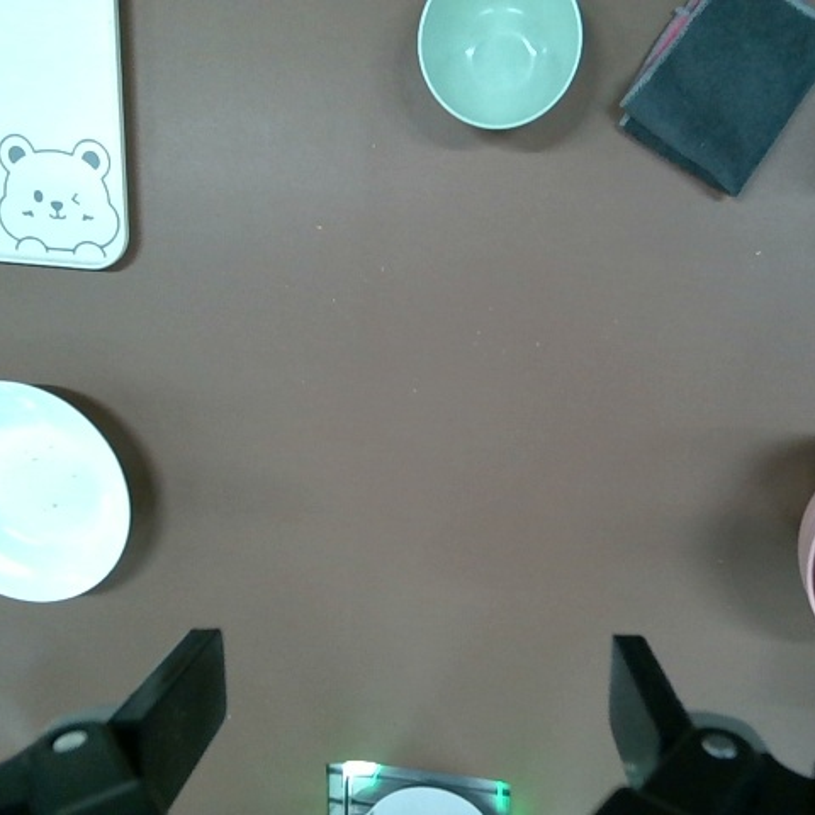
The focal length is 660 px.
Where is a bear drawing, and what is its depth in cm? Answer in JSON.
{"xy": [56, 207], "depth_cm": 59.0}
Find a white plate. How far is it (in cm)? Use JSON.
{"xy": [22, 483], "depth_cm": 65.2}
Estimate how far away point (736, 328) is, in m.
0.559
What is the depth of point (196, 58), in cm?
55.1
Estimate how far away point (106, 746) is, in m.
0.106
